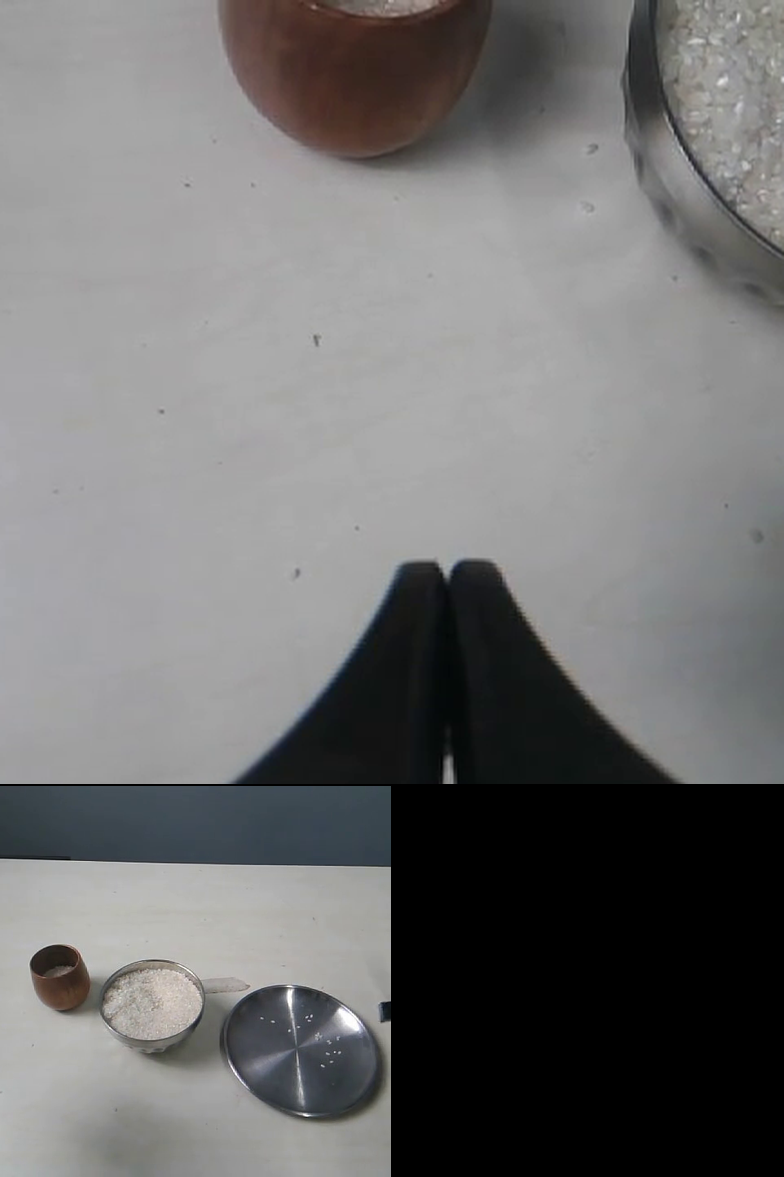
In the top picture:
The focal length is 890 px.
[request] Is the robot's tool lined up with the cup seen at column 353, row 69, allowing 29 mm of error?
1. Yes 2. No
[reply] 2
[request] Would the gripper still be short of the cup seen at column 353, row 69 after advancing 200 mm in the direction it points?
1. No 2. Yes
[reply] 1
